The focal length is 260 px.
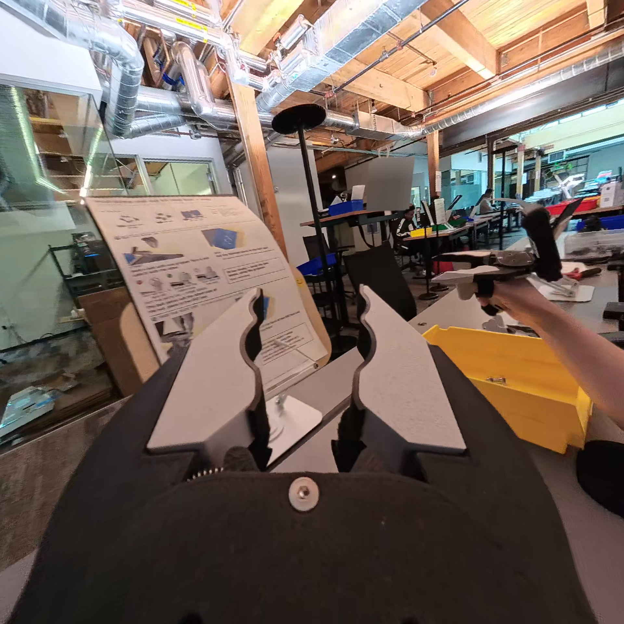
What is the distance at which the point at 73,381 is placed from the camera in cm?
246.7

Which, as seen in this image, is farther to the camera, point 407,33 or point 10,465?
point 407,33

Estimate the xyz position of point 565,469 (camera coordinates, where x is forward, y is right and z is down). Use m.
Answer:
(0.380, 0.369, 0.228)

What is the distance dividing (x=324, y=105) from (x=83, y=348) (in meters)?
5.57

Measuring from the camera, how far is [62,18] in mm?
1674

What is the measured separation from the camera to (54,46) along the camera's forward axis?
5.934 feet

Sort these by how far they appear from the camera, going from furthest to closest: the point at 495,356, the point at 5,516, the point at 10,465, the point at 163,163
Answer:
the point at 163,163, the point at 10,465, the point at 5,516, the point at 495,356

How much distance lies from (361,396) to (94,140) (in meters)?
3.73

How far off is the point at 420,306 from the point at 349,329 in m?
1.01

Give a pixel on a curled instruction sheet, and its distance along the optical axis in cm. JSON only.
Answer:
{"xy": [202, 270], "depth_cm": 44.8}

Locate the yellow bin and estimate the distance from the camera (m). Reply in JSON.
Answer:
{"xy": [513, 368], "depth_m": 0.581}

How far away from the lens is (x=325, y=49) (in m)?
2.34

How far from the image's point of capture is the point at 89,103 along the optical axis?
2.12m

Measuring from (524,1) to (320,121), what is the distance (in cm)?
399.4

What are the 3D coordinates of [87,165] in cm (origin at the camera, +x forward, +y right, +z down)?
(341.3, -292.6, -190.5)

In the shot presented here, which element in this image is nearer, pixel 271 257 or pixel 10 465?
pixel 271 257

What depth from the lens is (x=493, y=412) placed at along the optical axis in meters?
0.07

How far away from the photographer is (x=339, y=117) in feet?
13.51

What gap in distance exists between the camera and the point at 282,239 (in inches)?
127.41
